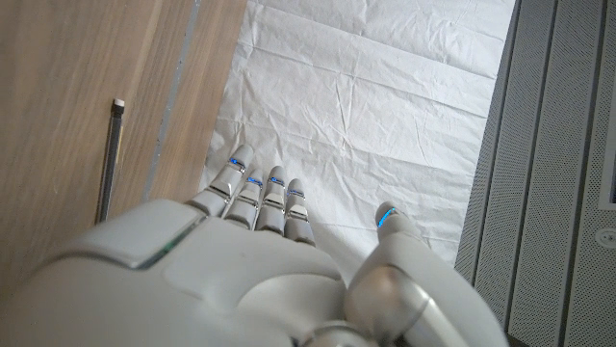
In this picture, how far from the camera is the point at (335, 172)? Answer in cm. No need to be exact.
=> 60 cm.
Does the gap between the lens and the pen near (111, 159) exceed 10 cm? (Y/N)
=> Y.
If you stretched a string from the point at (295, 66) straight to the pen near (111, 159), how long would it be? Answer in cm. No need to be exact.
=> 51 cm.
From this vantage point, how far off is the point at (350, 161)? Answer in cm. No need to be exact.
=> 61 cm.
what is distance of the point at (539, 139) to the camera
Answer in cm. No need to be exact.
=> 117 cm.
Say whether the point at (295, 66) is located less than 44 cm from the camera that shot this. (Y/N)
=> N.
